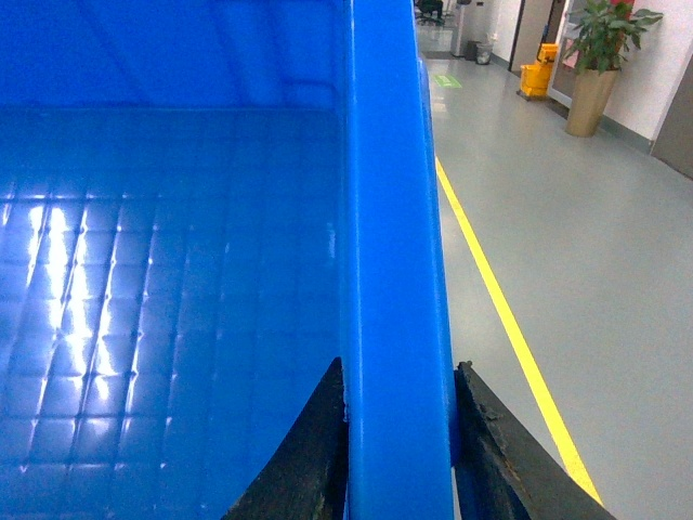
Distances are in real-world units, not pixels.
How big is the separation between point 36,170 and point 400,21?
26.4 centimetres

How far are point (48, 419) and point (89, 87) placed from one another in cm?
19.8

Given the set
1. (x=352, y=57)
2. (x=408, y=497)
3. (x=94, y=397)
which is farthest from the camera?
(x=94, y=397)

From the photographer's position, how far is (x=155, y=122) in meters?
0.277

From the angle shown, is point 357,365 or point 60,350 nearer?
point 357,365

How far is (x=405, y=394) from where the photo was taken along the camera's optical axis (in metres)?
0.074

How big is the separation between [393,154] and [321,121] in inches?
7.98

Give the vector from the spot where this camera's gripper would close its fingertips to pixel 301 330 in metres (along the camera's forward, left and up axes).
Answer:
(0.130, 0.037, -0.011)

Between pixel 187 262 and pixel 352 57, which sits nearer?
pixel 352 57

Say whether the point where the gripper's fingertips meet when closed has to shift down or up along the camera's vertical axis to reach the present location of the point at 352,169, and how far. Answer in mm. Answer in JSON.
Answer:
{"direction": "up", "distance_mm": 43}

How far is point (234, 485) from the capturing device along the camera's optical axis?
0.620 ft

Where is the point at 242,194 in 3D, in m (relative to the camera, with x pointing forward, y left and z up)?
(0.260, 0.068, 0.044)

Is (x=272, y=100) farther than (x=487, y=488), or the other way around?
(x=272, y=100)

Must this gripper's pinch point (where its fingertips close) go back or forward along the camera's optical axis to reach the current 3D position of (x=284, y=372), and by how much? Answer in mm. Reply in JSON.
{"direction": "forward", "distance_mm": 122}

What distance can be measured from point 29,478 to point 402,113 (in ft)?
0.798

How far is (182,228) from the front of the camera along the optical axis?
0.253 meters

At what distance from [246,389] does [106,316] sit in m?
0.088

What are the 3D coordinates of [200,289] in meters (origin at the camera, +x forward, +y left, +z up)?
(0.239, 0.085, -0.012)

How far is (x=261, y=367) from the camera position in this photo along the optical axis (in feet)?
0.735

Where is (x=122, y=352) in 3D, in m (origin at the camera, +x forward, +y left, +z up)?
(0.225, 0.121, -0.044)

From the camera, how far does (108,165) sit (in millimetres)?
264

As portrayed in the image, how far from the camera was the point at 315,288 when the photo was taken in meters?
0.238

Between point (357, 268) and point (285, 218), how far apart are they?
181mm

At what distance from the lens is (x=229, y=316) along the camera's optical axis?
0.233 m

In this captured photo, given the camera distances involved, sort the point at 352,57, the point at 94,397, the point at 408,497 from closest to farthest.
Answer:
the point at 408,497
the point at 352,57
the point at 94,397

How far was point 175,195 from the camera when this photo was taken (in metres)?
0.259

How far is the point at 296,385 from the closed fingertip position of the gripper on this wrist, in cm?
13.0
